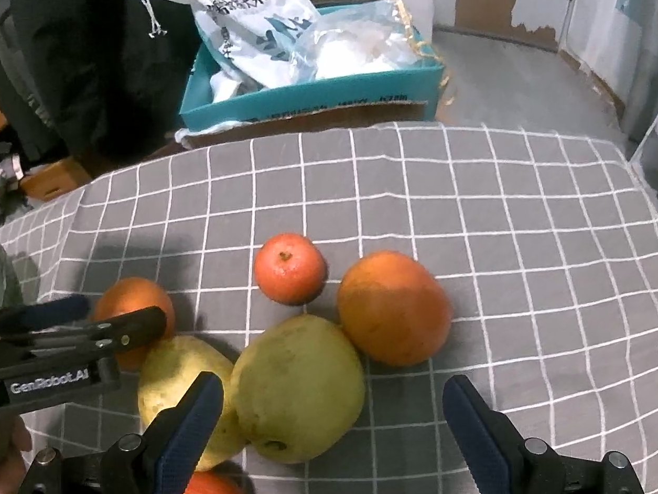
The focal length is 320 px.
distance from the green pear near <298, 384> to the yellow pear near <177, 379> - 6.4 cm.
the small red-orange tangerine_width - 4.3 cm.
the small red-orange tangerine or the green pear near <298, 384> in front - The green pear.
